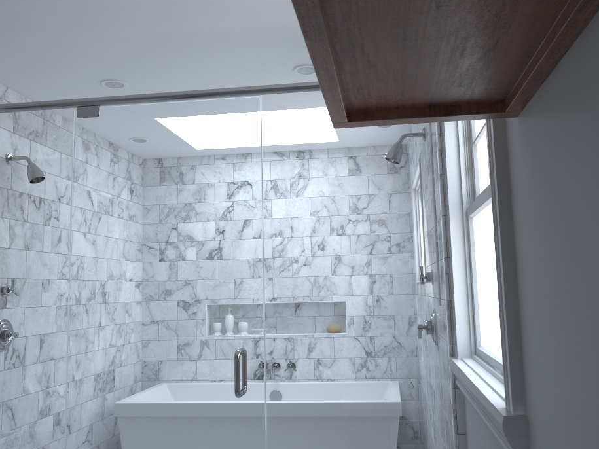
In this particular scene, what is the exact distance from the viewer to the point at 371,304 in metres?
6.55

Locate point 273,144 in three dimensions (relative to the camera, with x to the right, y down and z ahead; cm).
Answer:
(-33, -103, 741)

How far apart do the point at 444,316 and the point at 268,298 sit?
2.27m

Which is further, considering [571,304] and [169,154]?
[169,154]

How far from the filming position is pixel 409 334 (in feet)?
21.2

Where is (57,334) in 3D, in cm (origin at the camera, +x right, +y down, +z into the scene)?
(-224, 102, 546)

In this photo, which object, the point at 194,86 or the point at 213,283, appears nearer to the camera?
the point at 194,86

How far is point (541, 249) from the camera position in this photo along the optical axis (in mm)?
986

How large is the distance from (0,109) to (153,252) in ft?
14.4

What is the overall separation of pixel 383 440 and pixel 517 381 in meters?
4.40

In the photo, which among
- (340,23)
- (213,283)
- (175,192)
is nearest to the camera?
(340,23)

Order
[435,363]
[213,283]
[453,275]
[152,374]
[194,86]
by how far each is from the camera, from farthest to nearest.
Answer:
1. [213,283]
2. [152,374]
3. [435,363]
4. [194,86]
5. [453,275]

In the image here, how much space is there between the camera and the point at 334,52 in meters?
0.83

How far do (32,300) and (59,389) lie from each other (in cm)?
87

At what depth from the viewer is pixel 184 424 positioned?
5152 millimetres

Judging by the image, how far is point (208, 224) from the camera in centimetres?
701

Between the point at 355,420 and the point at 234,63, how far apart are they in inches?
140

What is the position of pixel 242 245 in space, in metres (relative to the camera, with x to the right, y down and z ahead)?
(-0.67, 0.24, 6.83)

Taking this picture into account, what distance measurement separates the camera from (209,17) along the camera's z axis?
2.46 m

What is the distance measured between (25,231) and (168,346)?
1.86 m

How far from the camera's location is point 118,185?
7000 millimetres

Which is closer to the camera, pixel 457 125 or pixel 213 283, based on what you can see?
pixel 457 125

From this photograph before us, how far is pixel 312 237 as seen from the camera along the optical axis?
22.7 feet
